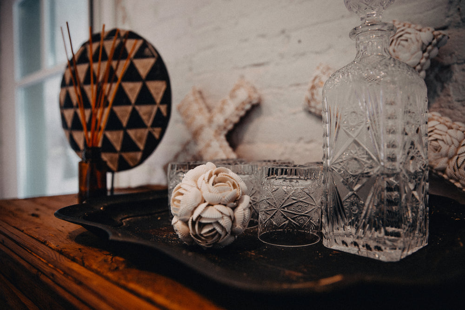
How much is the width of the round decorative disc at [128, 104] in meters? Return JSON.
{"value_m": 0.191}
How much is the width of the crystal glass tumbler at [290, 204] in meters? Return JSON.
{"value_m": 0.083}
How far do you reckon the reed diffuser at [97, 108] is from the crystal glass tumbler at [290, 204] in meters? Return JSON.
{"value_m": 0.365}
What is the true length of the reed diffuser at [97, 108], not its size in pixels in meters? Return JSON.
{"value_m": 0.271}
